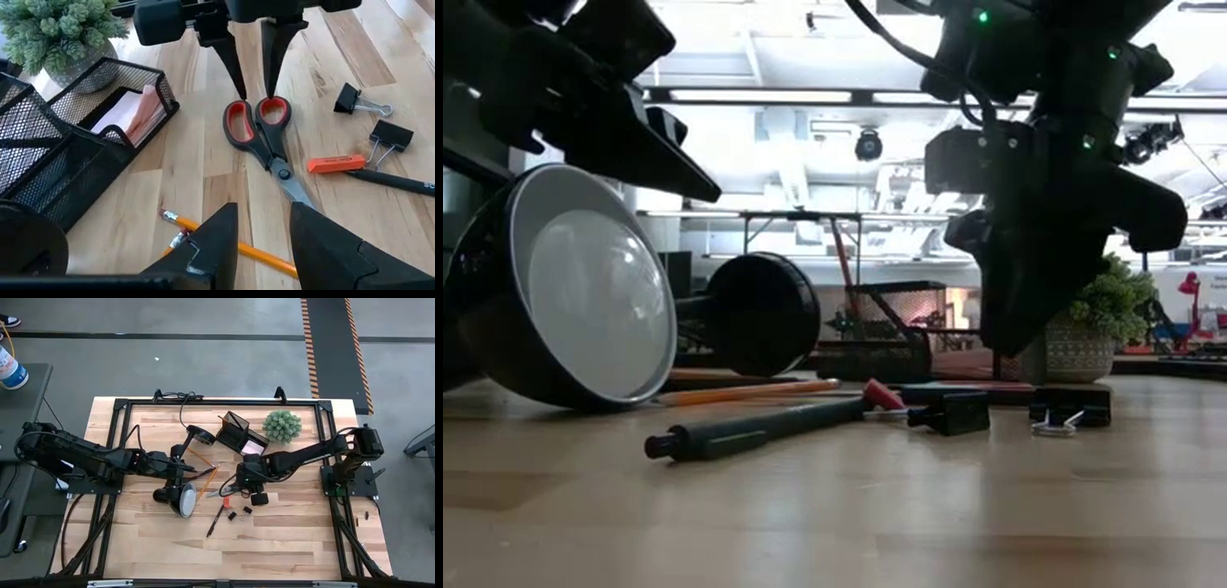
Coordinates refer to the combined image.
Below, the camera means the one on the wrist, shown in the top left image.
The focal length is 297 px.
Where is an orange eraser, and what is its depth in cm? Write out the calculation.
Location: (337, 164)
Edges: (307, 166), (366, 161)
Size in the image = √((366 − 307)² + (166 − 161)²) = 59 px
Real size ≈ 5.1 cm
Depth = focal length × real size / size in the image = 297 × 5.1 / 59 = 25.7 cm
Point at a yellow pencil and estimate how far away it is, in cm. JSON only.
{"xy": [265, 257], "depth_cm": 23.0}
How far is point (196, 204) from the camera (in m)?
0.28
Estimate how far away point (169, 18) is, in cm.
23.5
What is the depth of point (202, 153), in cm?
31.1
